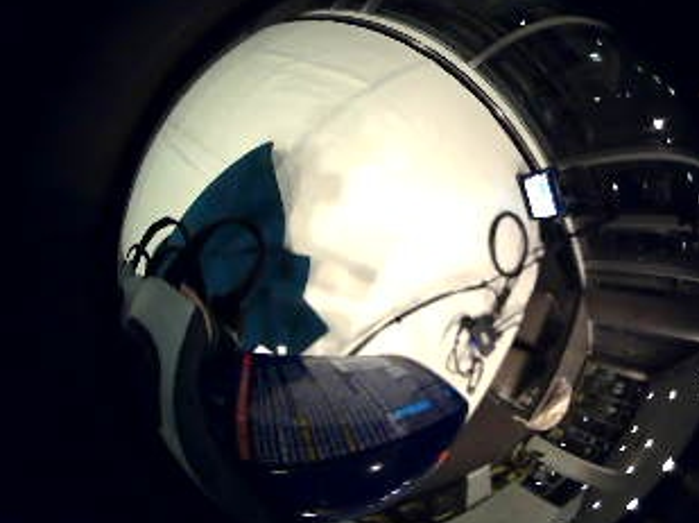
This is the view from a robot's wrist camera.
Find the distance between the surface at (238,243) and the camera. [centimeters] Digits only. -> 22.2
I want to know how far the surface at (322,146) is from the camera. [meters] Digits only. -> 0.235
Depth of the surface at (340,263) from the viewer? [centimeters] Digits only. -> 24.9
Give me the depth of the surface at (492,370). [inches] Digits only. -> 12.1
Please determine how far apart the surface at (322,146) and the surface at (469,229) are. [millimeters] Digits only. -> 295
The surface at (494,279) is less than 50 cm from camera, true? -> Yes.
